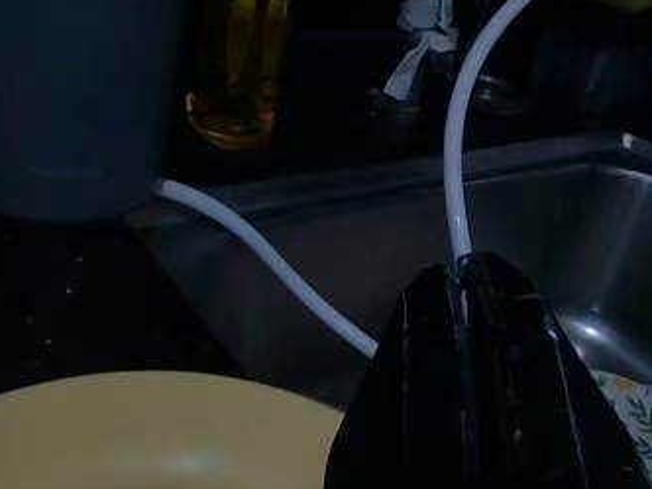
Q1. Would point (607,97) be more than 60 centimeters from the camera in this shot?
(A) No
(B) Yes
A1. (B)

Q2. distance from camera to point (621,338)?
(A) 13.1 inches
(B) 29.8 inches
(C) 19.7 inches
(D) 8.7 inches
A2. (B)

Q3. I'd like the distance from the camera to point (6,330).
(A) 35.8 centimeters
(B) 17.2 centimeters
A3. (A)

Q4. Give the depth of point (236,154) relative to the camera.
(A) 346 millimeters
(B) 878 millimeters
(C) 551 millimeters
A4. (C)

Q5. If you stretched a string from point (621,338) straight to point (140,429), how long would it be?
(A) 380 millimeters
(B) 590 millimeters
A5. (B)

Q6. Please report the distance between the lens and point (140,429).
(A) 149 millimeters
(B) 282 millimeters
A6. (B)

